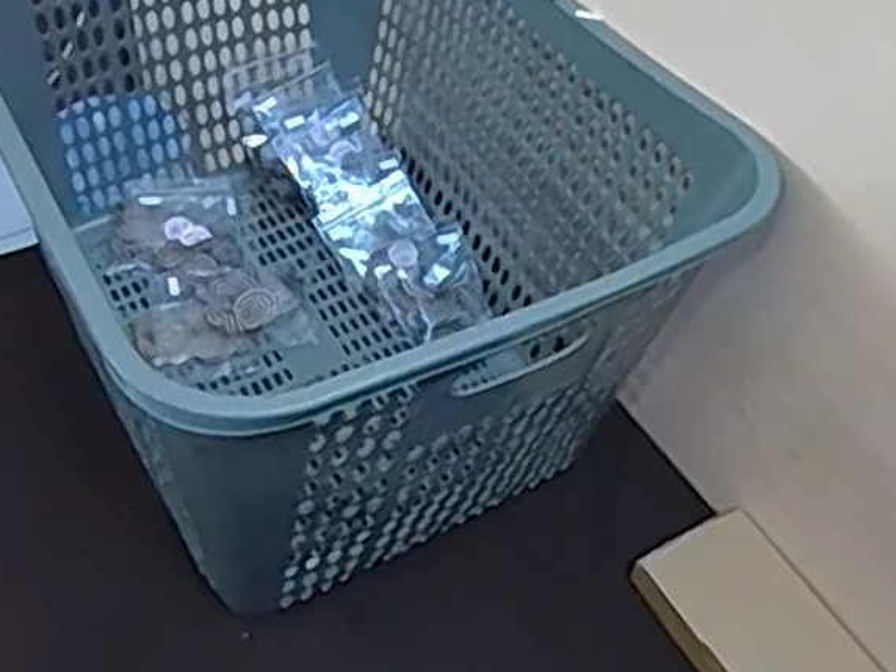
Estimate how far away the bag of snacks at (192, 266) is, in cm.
98.3
